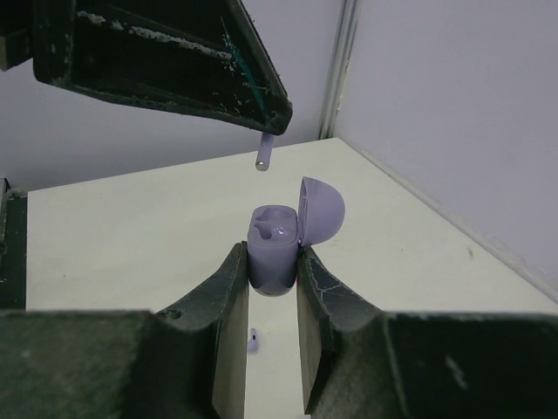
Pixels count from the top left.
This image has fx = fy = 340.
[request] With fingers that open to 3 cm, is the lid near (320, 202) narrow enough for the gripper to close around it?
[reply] Yes.
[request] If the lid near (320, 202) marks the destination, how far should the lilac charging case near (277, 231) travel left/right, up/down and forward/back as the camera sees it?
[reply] 1.6 cm right, then 1.1 cm up, then 0.5 cm back.
